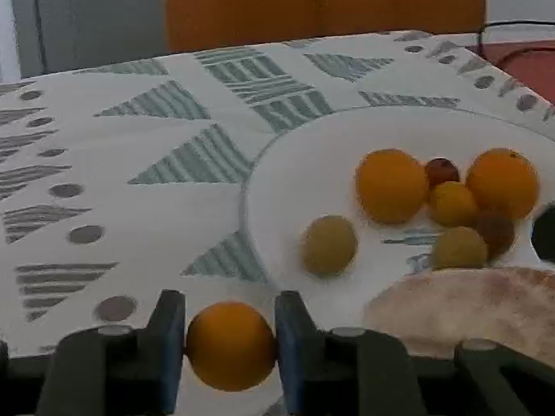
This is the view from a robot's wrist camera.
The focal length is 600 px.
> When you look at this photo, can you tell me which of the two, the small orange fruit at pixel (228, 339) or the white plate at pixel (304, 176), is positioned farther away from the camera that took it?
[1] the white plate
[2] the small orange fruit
1
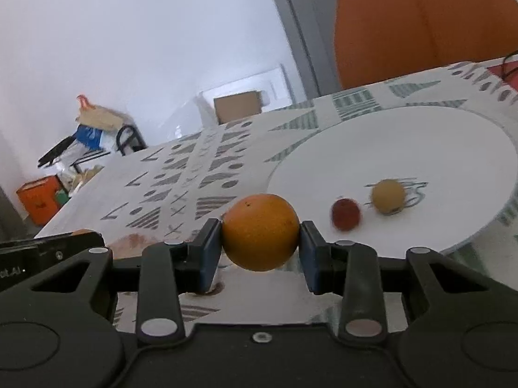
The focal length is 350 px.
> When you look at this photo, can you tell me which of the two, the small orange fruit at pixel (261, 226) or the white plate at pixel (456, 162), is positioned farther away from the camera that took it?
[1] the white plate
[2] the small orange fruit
1
